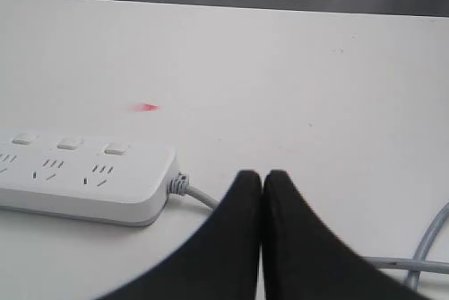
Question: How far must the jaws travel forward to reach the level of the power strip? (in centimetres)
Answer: 20.2 centimeters

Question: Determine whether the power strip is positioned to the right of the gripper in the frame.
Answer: No

